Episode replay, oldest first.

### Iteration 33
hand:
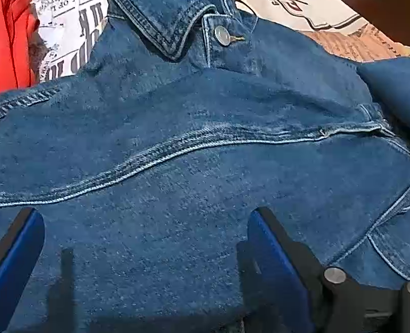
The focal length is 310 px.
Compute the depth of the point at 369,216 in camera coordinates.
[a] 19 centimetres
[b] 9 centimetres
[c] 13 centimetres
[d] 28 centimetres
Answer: a
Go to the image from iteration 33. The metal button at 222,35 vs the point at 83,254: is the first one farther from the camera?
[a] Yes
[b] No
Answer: a

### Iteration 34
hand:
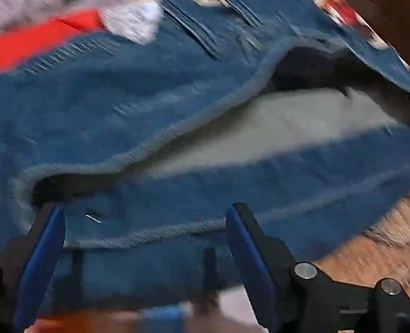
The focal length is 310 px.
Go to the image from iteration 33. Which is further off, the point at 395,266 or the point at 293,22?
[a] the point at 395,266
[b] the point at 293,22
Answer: b

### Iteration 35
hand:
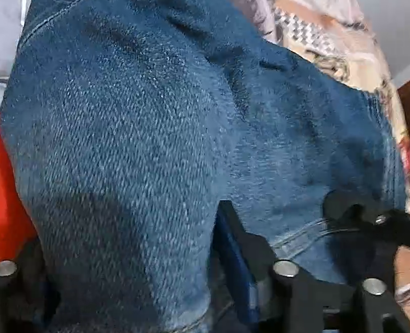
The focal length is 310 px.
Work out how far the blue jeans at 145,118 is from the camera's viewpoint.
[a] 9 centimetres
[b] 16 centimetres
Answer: a
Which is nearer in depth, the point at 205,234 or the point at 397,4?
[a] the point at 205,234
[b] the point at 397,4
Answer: a
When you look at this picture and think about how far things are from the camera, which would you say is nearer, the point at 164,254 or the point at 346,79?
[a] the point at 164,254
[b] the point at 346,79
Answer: a
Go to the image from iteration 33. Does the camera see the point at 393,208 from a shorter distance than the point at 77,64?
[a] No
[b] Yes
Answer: b
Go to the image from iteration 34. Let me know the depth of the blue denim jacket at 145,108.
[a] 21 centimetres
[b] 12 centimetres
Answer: a
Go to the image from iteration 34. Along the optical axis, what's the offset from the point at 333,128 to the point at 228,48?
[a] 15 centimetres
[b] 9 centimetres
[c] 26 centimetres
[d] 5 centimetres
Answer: d
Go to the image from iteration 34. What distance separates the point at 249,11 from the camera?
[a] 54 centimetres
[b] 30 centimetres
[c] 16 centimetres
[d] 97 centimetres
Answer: b
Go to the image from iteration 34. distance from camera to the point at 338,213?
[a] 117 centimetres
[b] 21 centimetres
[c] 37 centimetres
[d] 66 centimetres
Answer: b
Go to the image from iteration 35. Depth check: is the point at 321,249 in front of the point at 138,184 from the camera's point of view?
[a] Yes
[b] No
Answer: b
